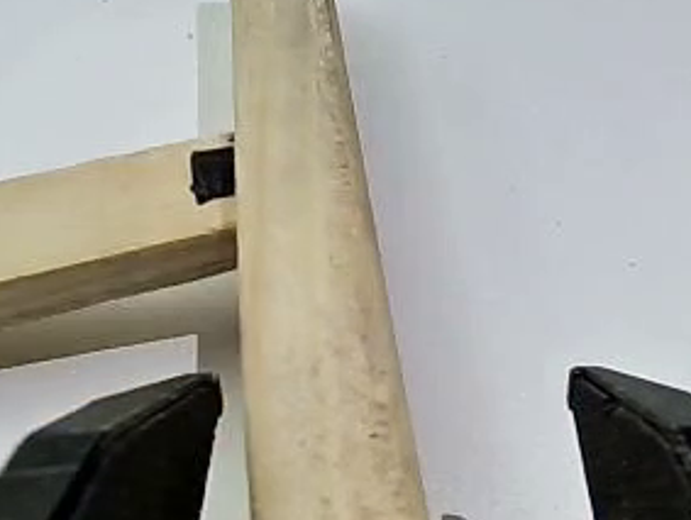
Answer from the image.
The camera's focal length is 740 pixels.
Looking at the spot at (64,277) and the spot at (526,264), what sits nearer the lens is the spot at (64,277).
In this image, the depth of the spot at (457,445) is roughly 5.0 inches.
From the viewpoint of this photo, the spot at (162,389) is 3.8 inches away.
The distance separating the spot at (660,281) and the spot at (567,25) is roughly 4.0 inches.
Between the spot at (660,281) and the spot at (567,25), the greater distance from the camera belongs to the spot at (567,25).
